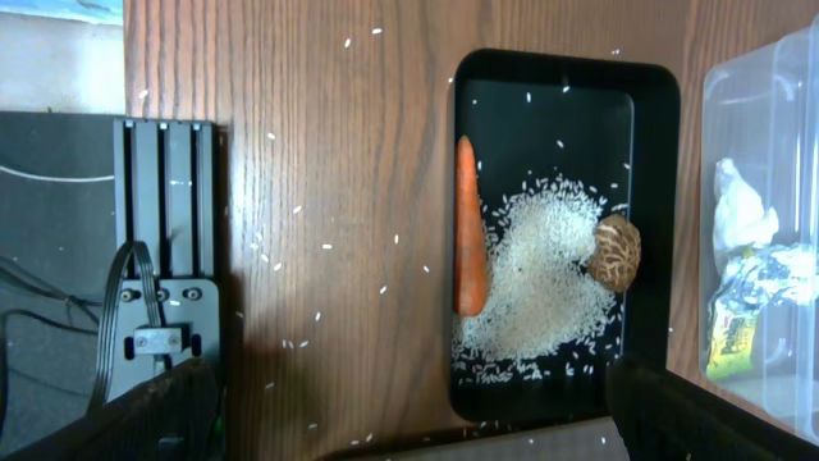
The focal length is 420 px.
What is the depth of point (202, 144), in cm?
27.4
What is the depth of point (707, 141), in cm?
37.0
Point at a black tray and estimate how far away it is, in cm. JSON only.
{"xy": [609, 115], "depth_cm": 35.0}
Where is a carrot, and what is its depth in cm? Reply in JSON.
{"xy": [470, 249], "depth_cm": 31.0}
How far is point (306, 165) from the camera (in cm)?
30.5
